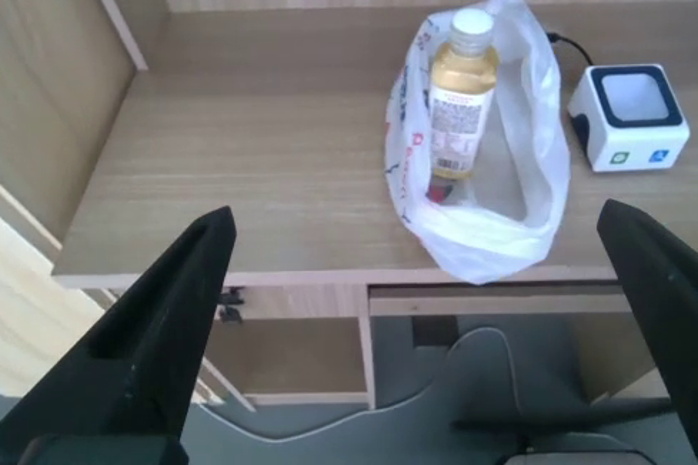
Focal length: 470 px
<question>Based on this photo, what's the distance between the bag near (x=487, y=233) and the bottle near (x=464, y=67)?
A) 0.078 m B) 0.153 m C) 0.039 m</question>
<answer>B)</answer>
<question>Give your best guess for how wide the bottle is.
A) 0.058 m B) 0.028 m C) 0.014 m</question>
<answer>A)</answer>
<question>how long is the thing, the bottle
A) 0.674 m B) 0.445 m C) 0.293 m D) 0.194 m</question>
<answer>D)</answer>
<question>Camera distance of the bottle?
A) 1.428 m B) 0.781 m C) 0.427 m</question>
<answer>C)</answer>
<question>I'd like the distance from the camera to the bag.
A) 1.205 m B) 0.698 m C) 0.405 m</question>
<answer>C)</answer>
